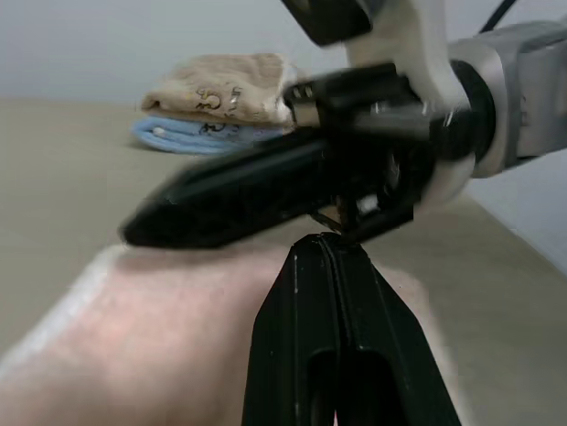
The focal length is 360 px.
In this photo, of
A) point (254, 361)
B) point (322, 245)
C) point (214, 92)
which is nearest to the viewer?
point (254, 361)

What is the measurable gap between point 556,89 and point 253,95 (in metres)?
0.254

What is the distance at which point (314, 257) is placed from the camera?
8.0 cm

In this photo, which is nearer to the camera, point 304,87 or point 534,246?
point 304,87

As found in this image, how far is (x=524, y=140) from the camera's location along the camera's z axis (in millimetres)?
135

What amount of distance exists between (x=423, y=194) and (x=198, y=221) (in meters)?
0.074

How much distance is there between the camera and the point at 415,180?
0.117 m

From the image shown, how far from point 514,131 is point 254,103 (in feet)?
0.791

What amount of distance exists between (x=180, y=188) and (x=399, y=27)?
8.0 cm

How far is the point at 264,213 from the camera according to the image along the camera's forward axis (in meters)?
0.115

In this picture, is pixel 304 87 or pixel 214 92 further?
pixel 214 92

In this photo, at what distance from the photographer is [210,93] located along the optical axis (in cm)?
34.0

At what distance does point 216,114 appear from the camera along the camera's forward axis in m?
0.341

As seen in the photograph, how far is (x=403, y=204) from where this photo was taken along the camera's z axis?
0.122 meters

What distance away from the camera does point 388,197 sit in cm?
12.2

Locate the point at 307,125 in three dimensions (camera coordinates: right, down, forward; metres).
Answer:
(0.009, -0.032, 0.131)

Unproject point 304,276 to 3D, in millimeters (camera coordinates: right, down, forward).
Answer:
(4, 13, 73)

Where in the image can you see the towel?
(174, 334)
